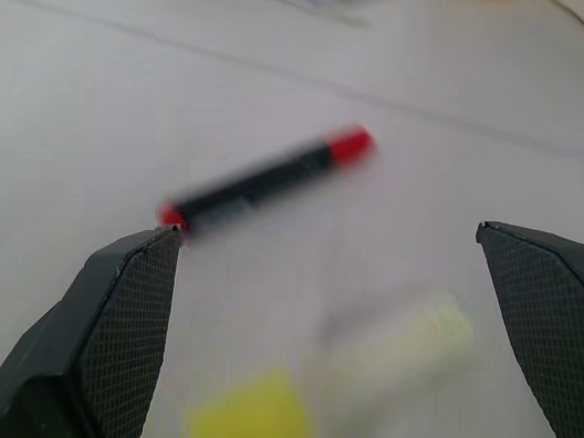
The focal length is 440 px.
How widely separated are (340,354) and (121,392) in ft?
0.349

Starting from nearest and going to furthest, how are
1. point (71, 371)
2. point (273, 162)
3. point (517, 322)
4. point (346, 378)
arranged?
point (71, 371)
point (517, 322)
point (346, 378)
point (273, 162)

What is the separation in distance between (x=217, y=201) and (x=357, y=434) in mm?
117

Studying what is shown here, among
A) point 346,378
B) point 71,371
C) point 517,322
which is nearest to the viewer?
point 71,371

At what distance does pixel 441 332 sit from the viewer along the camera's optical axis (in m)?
0.166

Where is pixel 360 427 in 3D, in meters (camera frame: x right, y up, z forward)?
(0.022, -0.069, 0.144)

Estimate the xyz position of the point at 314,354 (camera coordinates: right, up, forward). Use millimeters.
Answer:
(8, -49, 159)

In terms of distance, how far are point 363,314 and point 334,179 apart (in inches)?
3.30

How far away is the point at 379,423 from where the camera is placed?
146mm

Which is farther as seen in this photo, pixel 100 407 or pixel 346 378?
pixel 346 378

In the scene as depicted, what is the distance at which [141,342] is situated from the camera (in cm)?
7.6

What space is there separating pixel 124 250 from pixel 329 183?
0.164 meters

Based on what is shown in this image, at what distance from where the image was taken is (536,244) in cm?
8.0

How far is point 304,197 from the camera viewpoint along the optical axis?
0.732 ft

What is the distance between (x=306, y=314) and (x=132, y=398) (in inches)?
4.24

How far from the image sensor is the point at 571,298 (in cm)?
6.9

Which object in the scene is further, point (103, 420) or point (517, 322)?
point (517, 322)

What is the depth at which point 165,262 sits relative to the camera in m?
0.093

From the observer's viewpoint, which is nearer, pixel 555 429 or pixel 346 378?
pixel 555 429

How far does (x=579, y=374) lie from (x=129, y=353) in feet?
0.232

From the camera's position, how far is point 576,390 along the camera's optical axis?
0.068 meters

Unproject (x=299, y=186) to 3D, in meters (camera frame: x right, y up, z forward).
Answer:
(0.004, 0.017, 0.227)

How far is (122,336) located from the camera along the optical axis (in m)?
0.068
